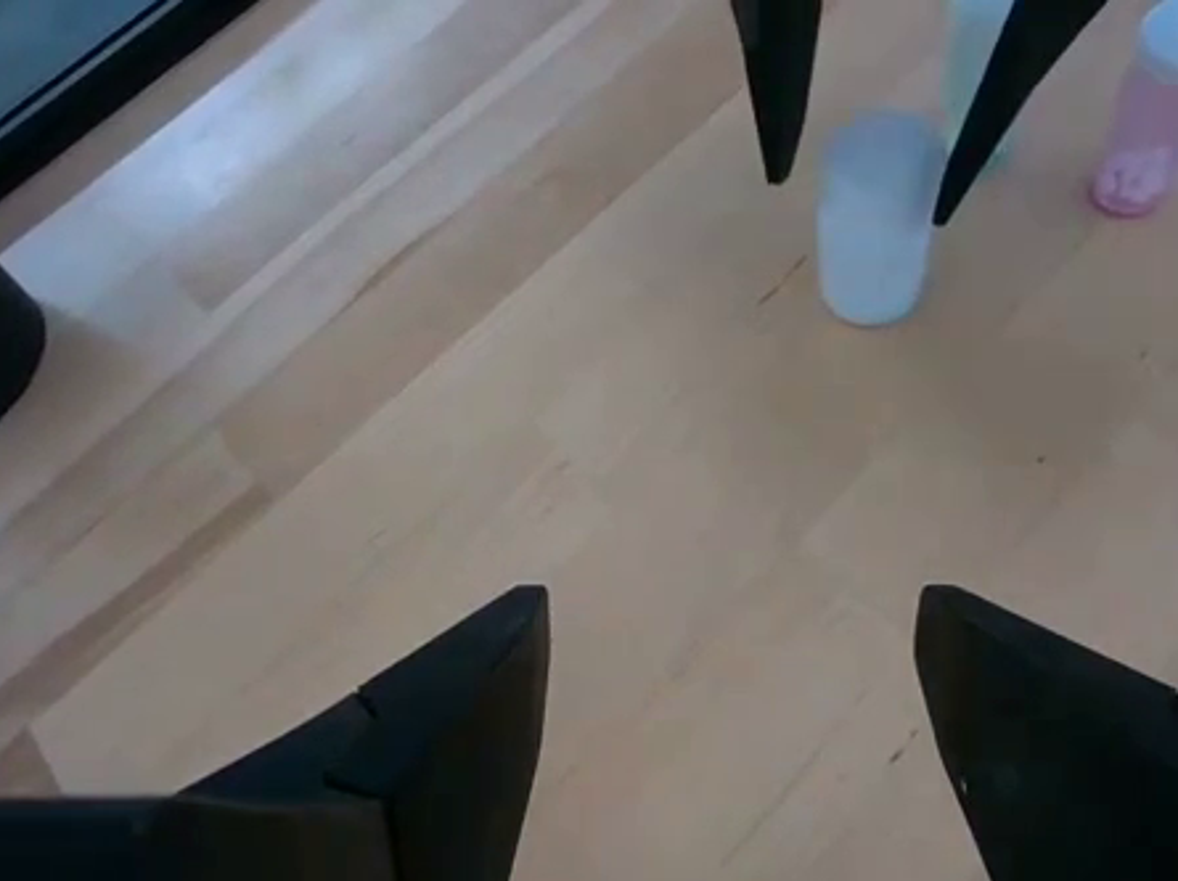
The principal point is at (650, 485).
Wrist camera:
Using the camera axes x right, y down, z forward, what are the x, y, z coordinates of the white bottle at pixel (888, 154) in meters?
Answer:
(0.065, -0.090, 0.233)
